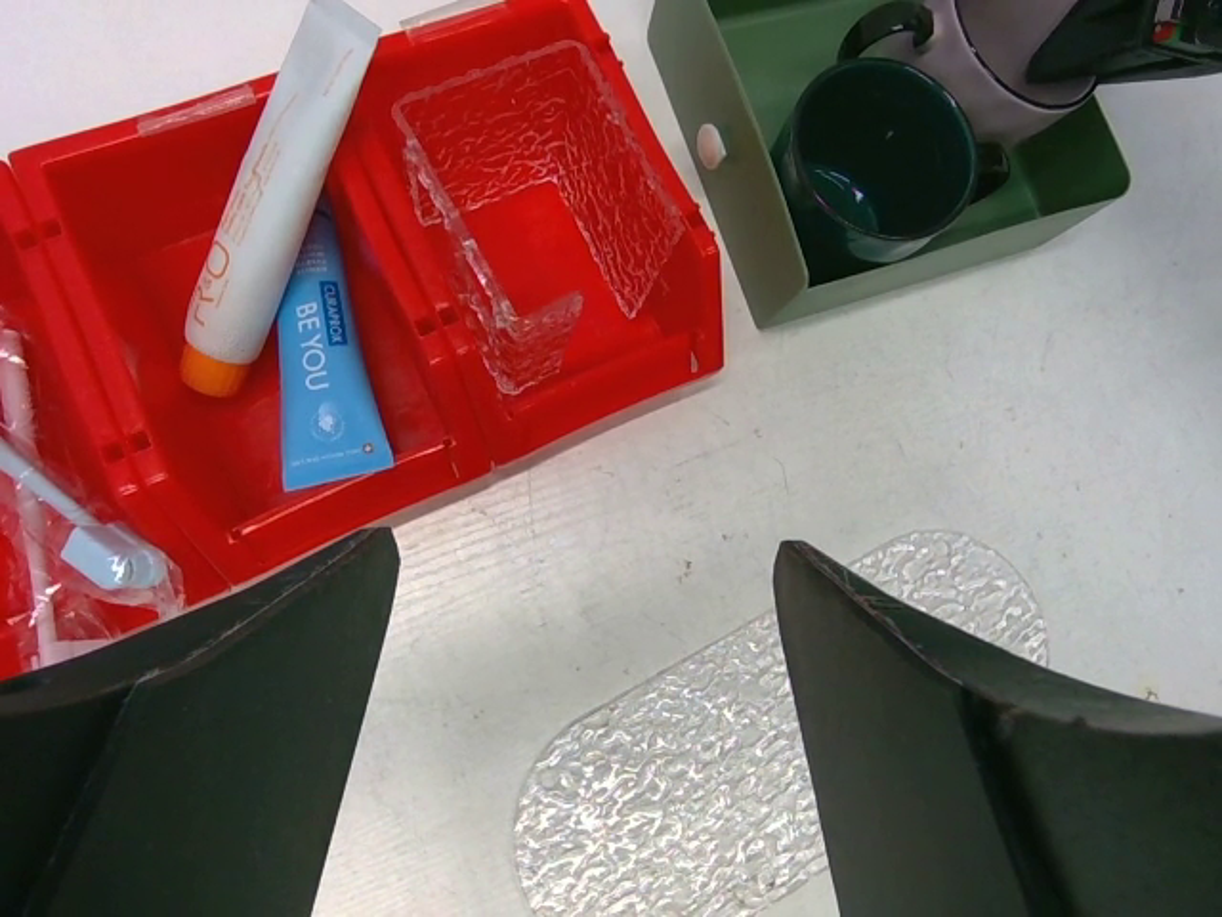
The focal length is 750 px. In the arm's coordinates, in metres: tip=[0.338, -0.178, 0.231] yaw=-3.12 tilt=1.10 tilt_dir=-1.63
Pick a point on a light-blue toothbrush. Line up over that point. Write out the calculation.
Light-blue toothbrush: pixel (104, 554)
Where the gripper would land: (528, 596)
Gap right in the image ≈ -0.155 m
Gap up in the image ≈ 0.007 m
Image right, in the arm's axes = (cos(yaw), sin(yaw)) = (cos(-3.12), sin(-3.12)) = (-1.000, -0.022)
Image up, in the arm's axes = (-sin(yaw), cos(yaw)) = (0.022, -1.000)
Move = gap right · image right + gap up · image up = -0.155 · (-1.000, -0.022) + 0.007 · (0.022, -1.000) = (0.155, -0.004) m
New position = tip + move = (0.338, -0.178) + (0.155, -0.004) = (0.493, -0.182) m
Distance to move = √(0.155² + (-0.004)²) = 0.155 m
Lined up already (within 0.02 m)? 0.155 ≥ 0.02, so no
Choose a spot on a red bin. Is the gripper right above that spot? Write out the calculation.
Red bin: pixel (573, 394)
Where the gripper would land: (528, 596)
Gap right in the image ≈ 0.016 m
Gap up in the image ≈ 0.087 m
Image right, in the arm's axes = (cos(yaw), sin(yaw)) = (cos(-3.12), sin(-3.12)) = (-1.000, -0.022)
Image up, in the arm's axes = (-sin(yaw), cos(yaw)) = (0.022, -1.000)
Move = gap right · image right + gap up · image up = 0.016 · (-1.000, -0.022) + 0.087 · (0.022, -1.000) = (-0.014, -0.087) m
New position = tip + move = (0.338, -0.178) + (-0.014, -0.087) = (0.324, -0.265) m
Distance to move = √((-0.014)² + (-0.087)²) = 0.088 m
Lined up (within 0.02 m)? 0.088 ≥ 0.02, so no
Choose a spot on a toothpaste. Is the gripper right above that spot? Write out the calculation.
Toothpaste: pixel (266, 182)
Where the gripper would land: (528, 596)
Gap right in the image ≈ -0.112 m
Gap up in the image ≈ 0.153 m
Image right, in the arm's axes = (cos(yaw), sin(yaw)) = (cos(-3.12), sin(-3.12)) = (-1.000, -0.022)
Image up, in the arm's axes = (-sin(yaw), cos(yaw)) = (0.022, -1.000)
Move = gap right · image right + gap up · image up = -0.112 · (-1.000, -0.022) + 0.153 · (0.022, -1.000) = (0.115, -0.151) m
New position = tip + move = (0.338, -0.178) + (0.115, -0.151) = (0.453, -0.329) m
Distance to move = √(0.115² + (-0.151)²) = 0.190 m
Lined up (within 0.02 m)? 0.190 ≥ 0.02, so no
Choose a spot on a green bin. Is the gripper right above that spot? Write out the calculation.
Green bin: pixel (737, 172)
Where the gripper would land: (528, 596)
Gap right in the image ≈ 0.092 m
Gap up in the image ≈ 0.201 m
Image right, in the arm's axes = (cos(yaw), sin(yaw)) = (cos(-3.12), sin(-3.12)) = (-1.000, -0.022)
Image up, in the arm's axes = (-sin(yaw), cos(yaw)) = (0.022, -1.000)
Move = gap right · image right + gap up · image up = 0.092 · (-1.000, -0.022) + 0.201 · (0.022, -1.000) = (-0.088, -0.203) m
New position = tip + move = (0.338, -0.178) + (-0.088, -0.203) = (0.250, -0.381) m
Distance to move = √((-0.088)² + (-0.203)²) = 0.221 m
Lined up (within 0.02 m)? 0.221 ≥ 0.02, so no
